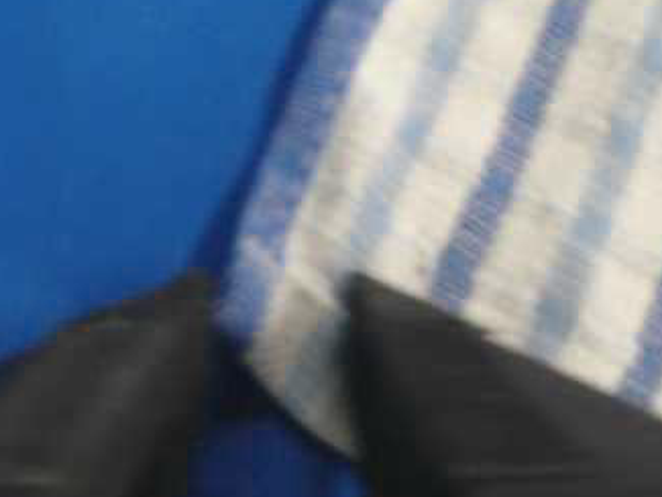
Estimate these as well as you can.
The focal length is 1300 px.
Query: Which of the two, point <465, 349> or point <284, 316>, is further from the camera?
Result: Point <284, 316>.
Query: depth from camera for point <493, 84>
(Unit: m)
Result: Approx. 0.189 m.
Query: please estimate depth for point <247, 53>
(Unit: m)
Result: Approx. 0.187 m.
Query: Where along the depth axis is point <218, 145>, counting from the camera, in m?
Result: Approx. 0.183 m.
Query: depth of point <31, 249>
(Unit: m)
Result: Approx. 0.175 m.
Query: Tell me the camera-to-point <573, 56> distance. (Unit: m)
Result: Approx. 0.189 m.
